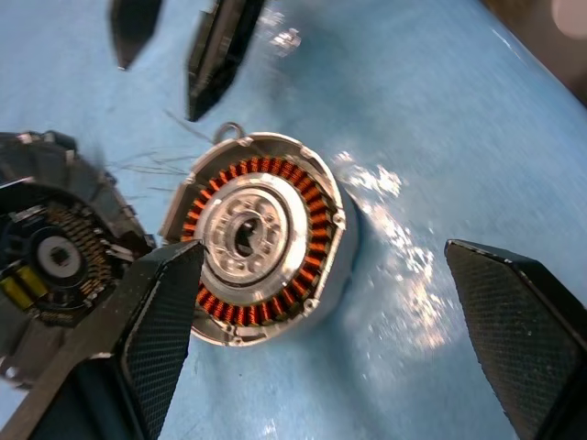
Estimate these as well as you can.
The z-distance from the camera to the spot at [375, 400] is 146 mm.
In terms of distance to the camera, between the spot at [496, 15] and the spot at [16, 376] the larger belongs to the spot at [496, 15].
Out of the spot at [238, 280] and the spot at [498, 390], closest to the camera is the spot at [498, 390].
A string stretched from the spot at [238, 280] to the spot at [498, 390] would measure 103 mm.
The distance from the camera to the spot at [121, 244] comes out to 155 mm.
